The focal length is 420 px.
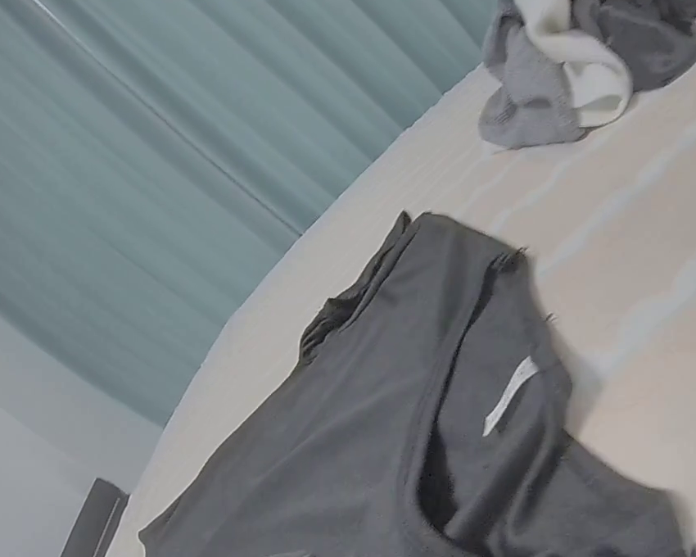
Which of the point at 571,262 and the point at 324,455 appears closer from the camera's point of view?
the point at 571,262

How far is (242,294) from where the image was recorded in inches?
78.16

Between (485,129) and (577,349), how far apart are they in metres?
0.289

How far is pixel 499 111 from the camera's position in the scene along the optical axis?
1.210ft

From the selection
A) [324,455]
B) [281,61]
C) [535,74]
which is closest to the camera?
[324,455]

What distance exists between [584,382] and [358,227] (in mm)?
586

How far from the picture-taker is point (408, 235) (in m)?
0.340

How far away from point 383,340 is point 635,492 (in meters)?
0.203

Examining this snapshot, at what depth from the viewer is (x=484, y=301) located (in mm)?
211

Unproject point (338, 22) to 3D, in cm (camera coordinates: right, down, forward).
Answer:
(-7.6, -86.2, 139.2)

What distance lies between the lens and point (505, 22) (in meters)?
0.345

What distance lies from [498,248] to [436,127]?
0.691 metres

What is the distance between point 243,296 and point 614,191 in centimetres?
189.7

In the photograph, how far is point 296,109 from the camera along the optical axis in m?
1.565

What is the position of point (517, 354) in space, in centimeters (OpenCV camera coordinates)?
(6.9, 3.1, 16.3)

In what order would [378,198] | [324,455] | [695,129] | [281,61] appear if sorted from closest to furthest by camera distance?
[695,129] → [324,455] → [378,198] → [281,61]

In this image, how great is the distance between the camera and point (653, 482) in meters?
0.084

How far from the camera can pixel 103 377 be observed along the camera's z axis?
2398 mm

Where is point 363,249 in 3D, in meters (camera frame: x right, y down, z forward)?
(0.019, -0.037, 0.556)

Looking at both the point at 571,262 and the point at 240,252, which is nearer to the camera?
the point at 571,262

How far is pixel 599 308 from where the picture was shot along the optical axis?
145 mm

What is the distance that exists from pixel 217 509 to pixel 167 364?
213.3cm
